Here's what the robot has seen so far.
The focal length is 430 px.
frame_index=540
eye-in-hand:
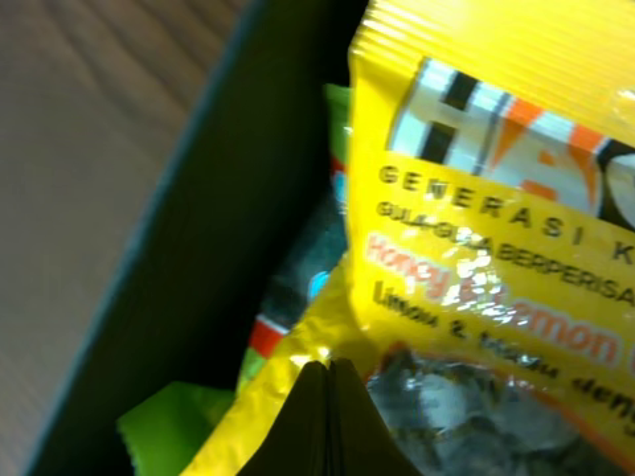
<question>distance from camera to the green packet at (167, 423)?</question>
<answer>I'd estimate 4.8 inches.</answer>
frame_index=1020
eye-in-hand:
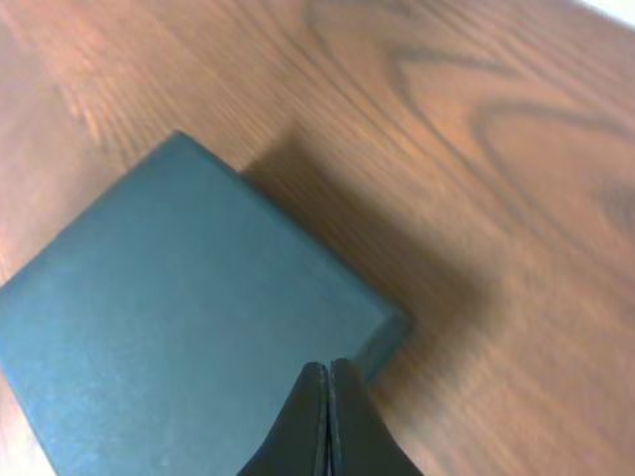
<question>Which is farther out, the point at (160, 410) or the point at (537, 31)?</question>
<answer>My answer is the point at (537, 31).</answer>
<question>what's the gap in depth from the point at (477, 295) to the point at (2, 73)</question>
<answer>Estimated 11.7 inches.</answer>
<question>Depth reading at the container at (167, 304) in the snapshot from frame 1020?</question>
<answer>Depth: 10.5 inches.</answer>
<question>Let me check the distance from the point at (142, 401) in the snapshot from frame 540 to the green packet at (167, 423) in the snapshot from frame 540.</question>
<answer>Best guess: 0.4 inches.</answer>
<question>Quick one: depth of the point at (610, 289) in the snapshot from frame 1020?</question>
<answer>Approximately 10.0 inches.</answer>
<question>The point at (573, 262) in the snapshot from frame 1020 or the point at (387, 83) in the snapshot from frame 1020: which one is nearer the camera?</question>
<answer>the point at (573, 262) in the snapshot from frame 1020</answer>
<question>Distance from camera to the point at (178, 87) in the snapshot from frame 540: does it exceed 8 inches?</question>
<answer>no</answer>
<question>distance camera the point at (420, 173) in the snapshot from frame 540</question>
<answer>That's 3.2 inches.</answer>
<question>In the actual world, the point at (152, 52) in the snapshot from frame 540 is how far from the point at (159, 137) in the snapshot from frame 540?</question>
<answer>1.3 inches or so.</answer>
